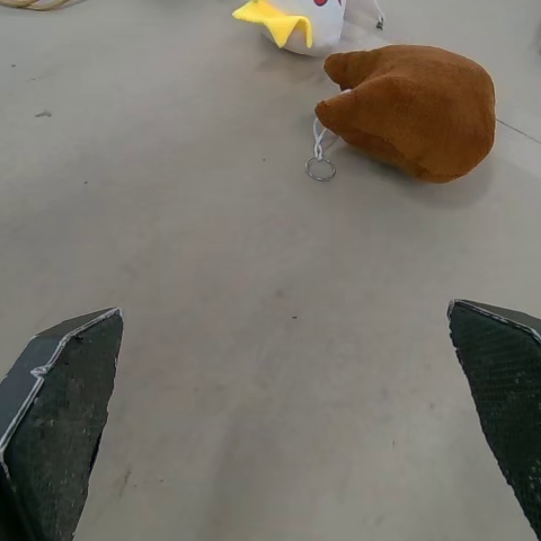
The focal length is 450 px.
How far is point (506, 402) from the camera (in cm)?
8.0
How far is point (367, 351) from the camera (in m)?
0.180
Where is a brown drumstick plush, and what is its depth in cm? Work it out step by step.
Position in the image: (416, 109)
Edge pixels: (337, 95), (494, 127)
Size in pixels = √((494 − 337)² + (127 − 95)²) = 160 px
Actual size ≈ 7.8 cm
Distance from the camera = focal length × actual size / size in pixels = 450 × 7.8 / 160 = 21.9 cm
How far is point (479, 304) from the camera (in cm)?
9.2
